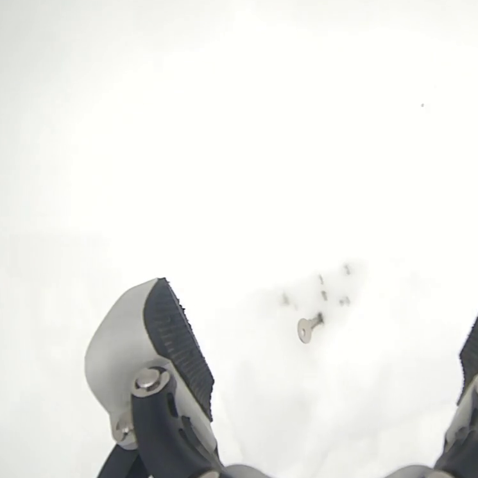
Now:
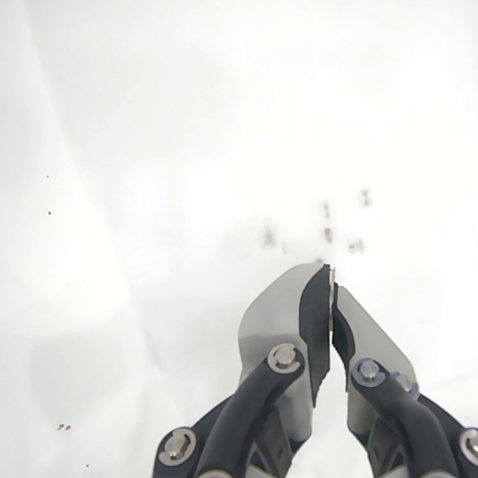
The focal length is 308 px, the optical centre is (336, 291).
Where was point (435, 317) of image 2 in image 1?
[415, 350]
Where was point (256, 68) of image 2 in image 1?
[272, 205]
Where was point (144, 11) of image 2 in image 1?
[212, 186]
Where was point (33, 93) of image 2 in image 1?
[156, 232]
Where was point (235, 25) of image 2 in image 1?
[260, 186]
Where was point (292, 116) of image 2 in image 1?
[294, 228]
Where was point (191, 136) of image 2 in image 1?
[238, 246]
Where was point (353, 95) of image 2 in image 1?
[330, 210]
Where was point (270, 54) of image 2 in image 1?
[279, 197]
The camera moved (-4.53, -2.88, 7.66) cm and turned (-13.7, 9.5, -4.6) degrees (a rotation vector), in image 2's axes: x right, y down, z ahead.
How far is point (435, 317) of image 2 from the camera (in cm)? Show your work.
Same point in image 1: (415, 350)
Lens distortion: small
Corrected for the turn = (415, 350) rotated by (13.7, -9.5, 4.6) degrees = (359, 279)
Parallax in x = 359 − 435 = -76 px
Pixels from centre = 359 − 336 = 23 px
Depth = (focal length × move right − pixels from centre × move ahead) / parallax = (308 × (-4.53) − 23 × 7.66) / (-76) = (-1395.24 − 176.18) / (-76) = -1571.42 / (-76) = 20.7 cm
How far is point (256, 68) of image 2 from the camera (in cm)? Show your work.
Same point in image 1: (272, 205)
Lens distortion: too large to triangulate
Depth by eye ≈ 13.3 cm
